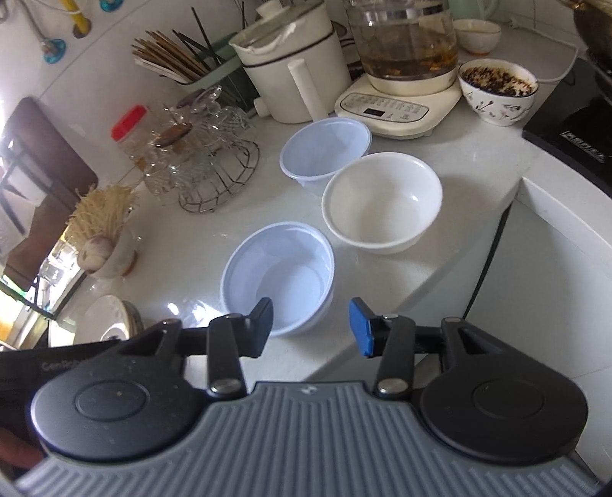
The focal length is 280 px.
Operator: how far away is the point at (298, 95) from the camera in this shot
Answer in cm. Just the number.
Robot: 41.5
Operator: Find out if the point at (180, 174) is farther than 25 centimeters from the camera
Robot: Yes.
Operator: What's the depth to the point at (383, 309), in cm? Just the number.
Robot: 25.1
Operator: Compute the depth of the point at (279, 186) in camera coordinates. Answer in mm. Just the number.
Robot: 398
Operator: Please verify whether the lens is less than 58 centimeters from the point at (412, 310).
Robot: Yes.
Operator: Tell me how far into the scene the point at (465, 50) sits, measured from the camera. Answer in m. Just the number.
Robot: 0.452
